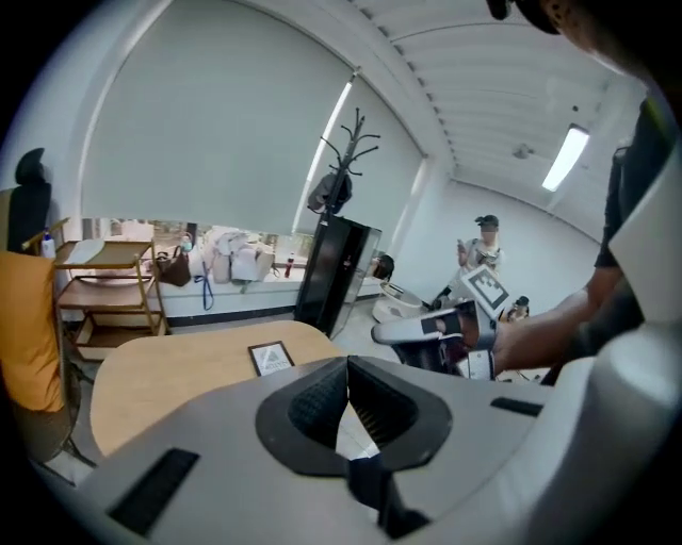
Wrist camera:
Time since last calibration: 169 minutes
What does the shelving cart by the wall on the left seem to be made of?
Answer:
Wood
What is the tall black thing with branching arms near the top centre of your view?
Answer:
A coat stand
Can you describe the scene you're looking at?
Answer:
I'm in a bright room with large window blinds, a light-coloured table and a shelving cart by the wall. Someone is close by on the right, with an arm reaching in, and another person wearing a cap is further back. There is also a black cabinet and a coat stand near the windows.
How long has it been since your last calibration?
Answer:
169 minutes
nearer the camera? the spot at 337,126 or the spot at 441,166
Answer:
the spot at 337,126
